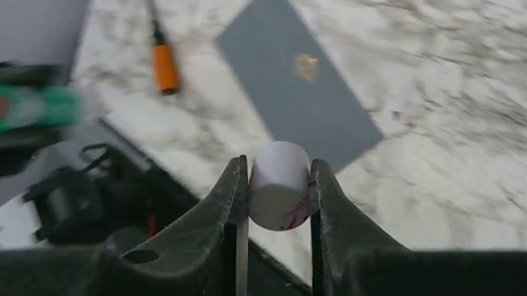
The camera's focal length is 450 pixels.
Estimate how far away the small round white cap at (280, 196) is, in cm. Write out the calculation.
Physical size ≈ 2.7 cm
Edge pixels: (280, 141), (280, 230)
Apparent size = 230 - 141 = 89 px
Distance = focal length · physical size / apparent size = 450 · 2.7 / 89 = 13.7 cm
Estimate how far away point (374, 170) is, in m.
0.443
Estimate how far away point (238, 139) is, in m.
0.534
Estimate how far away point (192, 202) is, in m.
0.571
